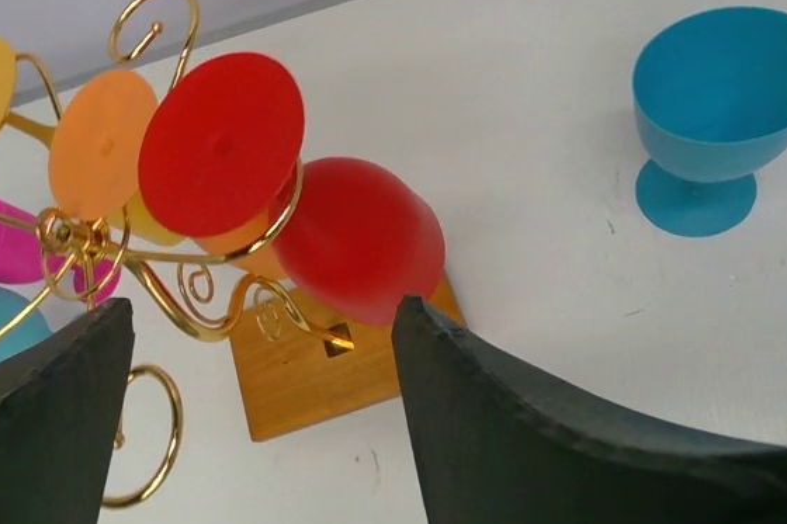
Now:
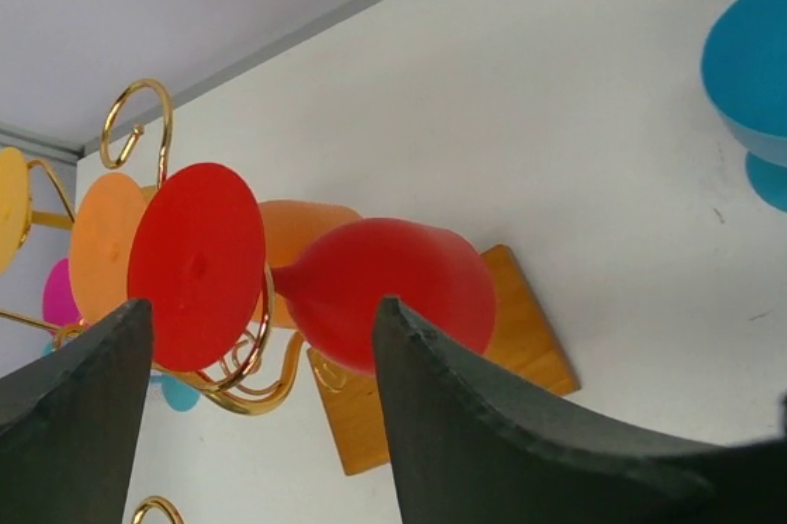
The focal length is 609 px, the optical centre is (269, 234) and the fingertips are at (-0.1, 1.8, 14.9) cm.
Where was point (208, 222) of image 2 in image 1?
[241, 107]
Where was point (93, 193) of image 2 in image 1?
[90, 88]
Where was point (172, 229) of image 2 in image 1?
[197, 111]
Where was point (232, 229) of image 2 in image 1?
[268, 112]
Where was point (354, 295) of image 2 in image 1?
[338, 225]
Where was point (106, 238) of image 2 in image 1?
[98, 133]
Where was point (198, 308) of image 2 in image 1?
[216, 185]
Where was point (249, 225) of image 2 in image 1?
[288, 108]
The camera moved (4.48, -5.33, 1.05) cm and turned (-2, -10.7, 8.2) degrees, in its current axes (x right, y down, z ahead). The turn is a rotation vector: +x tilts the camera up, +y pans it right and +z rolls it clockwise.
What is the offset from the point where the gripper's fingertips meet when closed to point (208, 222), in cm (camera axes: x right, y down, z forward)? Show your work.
In image 1: (241, 107)
Lens distortion: small
With the camera's turn undone = (241, 107) rotated by (2, 10.7, -8.2) degrees = (335, 81)
Shift in y = 81 − 222 = -141 px
Pixels from centre = 81 − 234 = -153 px
Depth = (focal length × move down − pixels from centre × move ahead) / shift = (609 × (-5.33) − (-153) × 1.05) / (-141) = (-3245.97 − (-160.65)) / (-141) = -3085.32 / (-141) = 21.9 cm
Right of the camera = (x − centre x) × depth / focal length = (208 − 269) × 21.9 / 609 = -2.2 cm
Down from the camera = (y − centre y) × depth / focal length = (222 − 234) × 21.9 / 609 = -0.4 cm
From the fingertips = (right, down, depth) − fingertips = (-2.2, -0.4, 21.9) − (-0.1, 1.8, 14.9) = (-2.1, -2.2, 7.0) cm
Is that point where the fingertips would close? no
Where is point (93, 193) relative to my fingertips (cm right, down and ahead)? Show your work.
In image 1: (90, 88)
Lens distortion: small
With the camera's turn undone = (90, 88) rotated by (2, 10.7, -8.2) degrees = (188, 90)
Shift in y = 90 − 193 = -103 px
Pixels from centre = 90 − 234 = -144 px
Depth = (focal length × move down − pixels from centre × move ahead) / shift = (609 × (-5.33) − (-144) × 1.05) / (-103) = (-3245.97 − (-151.2)) / (-103) = -3094.77 / (-103) = 30.0 cm
Right of the camera = (x − centre x) × depth / focal length = (93 − 269) × 30.0 / 609 = -8.7 cm
Down from the camera = (y − centre y) × depth / focal length = (193 − 234) × 30.0 / 609 = -2.0 cm
From the fingertips = (right, down, depth) − fingertips = (-8.7, -2.0, 30.0) − (-0.1, 1.8, 14.9) = (-8.6, -3.8, 15.1) cm
Is that point where the fingertips would close? no
